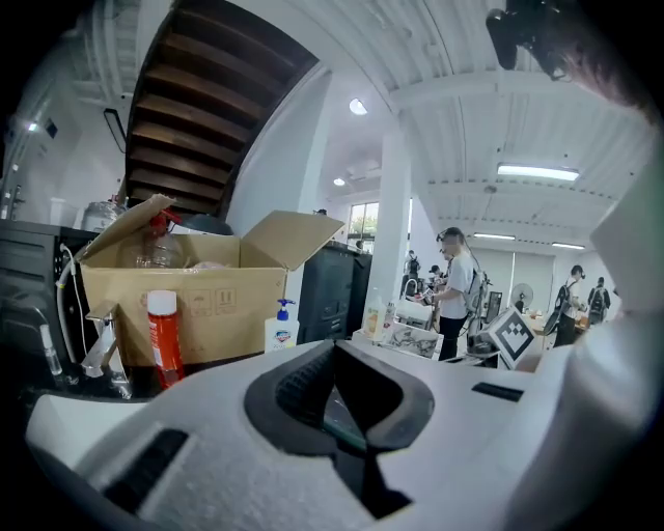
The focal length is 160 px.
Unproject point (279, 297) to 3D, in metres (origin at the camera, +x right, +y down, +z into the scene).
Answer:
(-0.154, 0.098, 0.439)

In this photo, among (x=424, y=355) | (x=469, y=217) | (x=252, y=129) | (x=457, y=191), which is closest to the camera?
(x=424, y=355)

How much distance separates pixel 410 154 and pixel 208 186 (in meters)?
2.407

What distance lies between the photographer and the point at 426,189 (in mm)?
2511

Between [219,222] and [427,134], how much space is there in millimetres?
2468

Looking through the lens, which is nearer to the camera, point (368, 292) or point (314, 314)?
point (314, 314)

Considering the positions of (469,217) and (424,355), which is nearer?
(424,355)

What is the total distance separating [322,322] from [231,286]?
0.838 meters

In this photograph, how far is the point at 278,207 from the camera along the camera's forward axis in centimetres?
88.2

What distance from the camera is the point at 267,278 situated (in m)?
0.397

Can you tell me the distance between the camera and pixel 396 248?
1.254 metres

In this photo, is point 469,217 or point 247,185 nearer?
point 247,185

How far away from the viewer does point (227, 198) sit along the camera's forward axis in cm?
183.8

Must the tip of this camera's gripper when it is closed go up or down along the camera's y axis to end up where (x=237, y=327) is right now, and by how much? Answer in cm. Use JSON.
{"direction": "down", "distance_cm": 11.8}

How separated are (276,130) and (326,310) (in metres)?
1.728

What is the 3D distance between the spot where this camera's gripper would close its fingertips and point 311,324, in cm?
99.2

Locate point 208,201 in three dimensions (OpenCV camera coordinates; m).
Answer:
(-1.664, -0.837, 1.693)

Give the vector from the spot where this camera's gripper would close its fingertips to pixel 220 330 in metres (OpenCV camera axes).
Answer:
(-0.295, 0.118, 0.225)

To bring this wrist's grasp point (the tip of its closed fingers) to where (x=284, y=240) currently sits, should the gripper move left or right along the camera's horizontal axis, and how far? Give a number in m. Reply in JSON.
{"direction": "left", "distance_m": 0.193}

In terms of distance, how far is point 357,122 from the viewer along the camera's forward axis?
6.067 ft

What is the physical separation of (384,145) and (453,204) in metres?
2.683

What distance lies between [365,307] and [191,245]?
1366mm

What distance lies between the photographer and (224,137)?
1.099 metres

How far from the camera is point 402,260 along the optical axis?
51.79 inches

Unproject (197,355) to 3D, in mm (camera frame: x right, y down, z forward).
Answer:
(-352, 240, 299)

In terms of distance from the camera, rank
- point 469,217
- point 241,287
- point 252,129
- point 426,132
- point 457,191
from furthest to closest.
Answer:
1. point 469,217
2. point 457,191
3. point 426,132
4. point 252,129
5. point 241,287

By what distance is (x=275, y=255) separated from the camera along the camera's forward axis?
537mm
